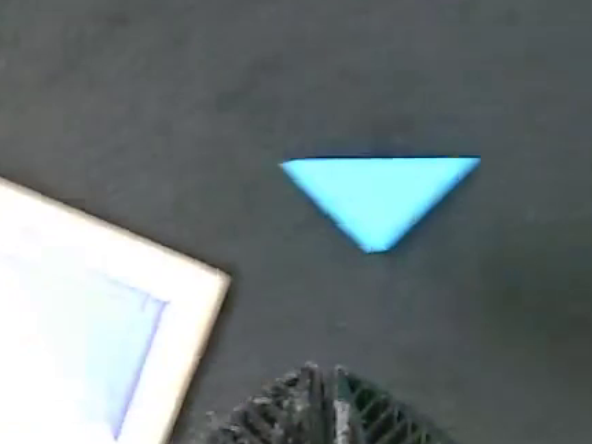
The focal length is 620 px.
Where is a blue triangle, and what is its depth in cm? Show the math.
Position in the image: (375, 198)
Edges: (380, 159), (381, 251)
Size in the image = √((381 − 380)² + (251 − 159)²) = 92 px
Actual size ≈ 2.4 cm
Depth = focal length × actual size / size in the image = 620 × 2.4 / 92 = 16.2 cm
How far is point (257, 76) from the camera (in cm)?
16.0
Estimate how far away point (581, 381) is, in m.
0.18
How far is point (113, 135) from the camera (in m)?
0.16
